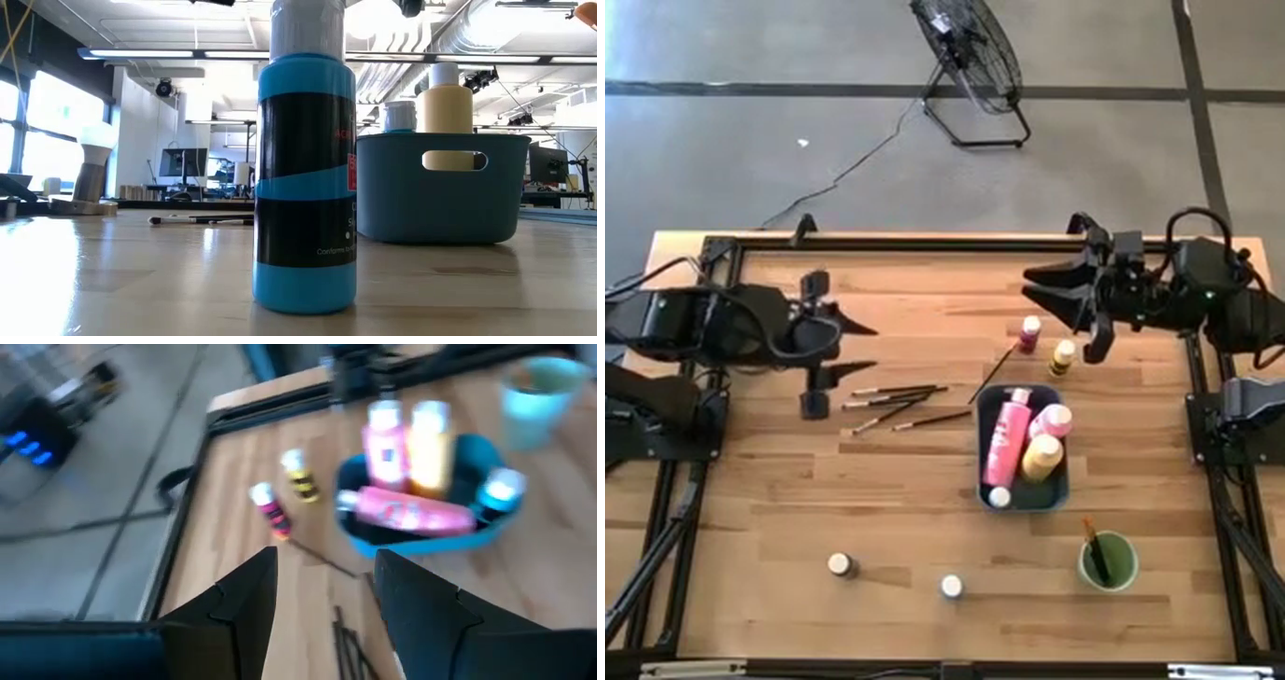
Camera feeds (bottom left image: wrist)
[request] How far to the side of the end effector does the tray at column 373, row 534 lie, in mm? Leave out the unit. Positive means right.
[reply] 88
[request] 100mm forward along the gripper axis — would that still leave it short of the tray at column 373, row 534?
[reply] Yes
